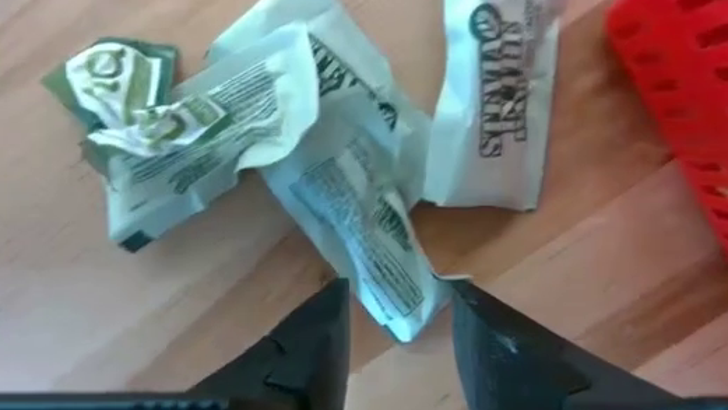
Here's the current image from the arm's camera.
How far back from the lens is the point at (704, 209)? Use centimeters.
About 11.5 cm.

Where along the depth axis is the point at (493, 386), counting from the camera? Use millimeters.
81 mm from the camera.

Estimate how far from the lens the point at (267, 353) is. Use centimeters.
Depth: 6.8 cm.

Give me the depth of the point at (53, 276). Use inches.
I'd estimate 4.6 in.

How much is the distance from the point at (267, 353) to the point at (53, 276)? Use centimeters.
roughly 8.2 cm

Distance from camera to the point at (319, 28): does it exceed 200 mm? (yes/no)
No

